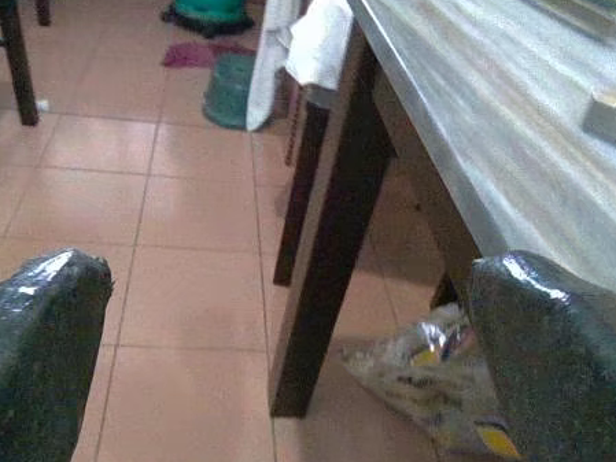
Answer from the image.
Which has more distance from the camera: the surface at 445,321 or the surface at 104,281?
the surface at 445,321

Depth reading at the surface at 354,244?
approx. 67.5 cm

How far into the scene is the surface at 21,241, counting from the camera?
approx. 113.1 cm

Quick one: depth of the surface at 240,324?
approx. 106.5 cm

Say the depth of the surface at 568,44.
approx. 41.4 cm

How far back from the lens is the surface at 291,354?
approx. 82.0 cm

